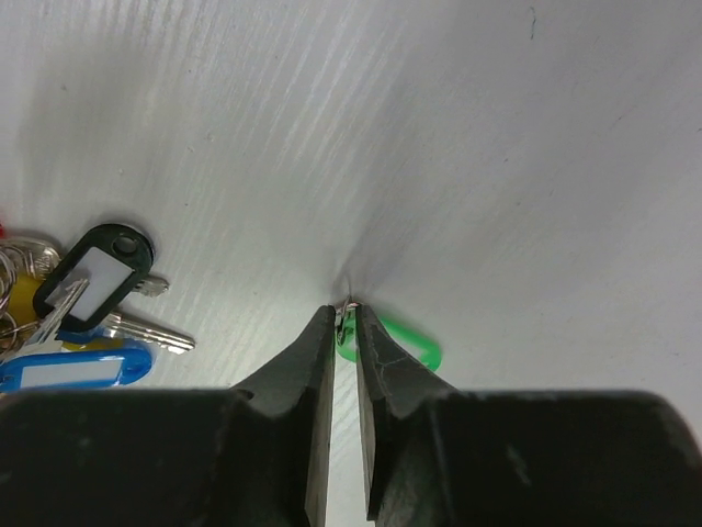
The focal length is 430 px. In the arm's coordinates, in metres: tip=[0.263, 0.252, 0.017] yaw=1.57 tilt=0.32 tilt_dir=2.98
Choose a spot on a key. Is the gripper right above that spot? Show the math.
Key: pixel (117, 324)
Where the gripper would land: (344, 300)
Gap right in the image ≈ -0.081 m
Gap up in the image ≈ -0.005 m
Image right, in the arm's axes = (cos(yaw), sin(yaw)) = (cos(1.57), sin(1.57)) = (0.001, 1.000)
Image up, in the arm's axes = (-sin(yaw), cos(yaw)) = (-1.000, 0.001)
Move = gap right × image right + gap up × image up = -0.081 × (0.001, 1.000) + (-0.005) × (-1.000, 0.001) = (0.005, -0.081) m
Target = tip + move = (0.263, 0.252) + (0.005, -0.081) = (0.268, 0.171) m
Distance to move = √(0.005² + (-0.081)²) = 0.081 m
Lined up (within 0.02 m)? 0.081 ≥ 0.02, so no
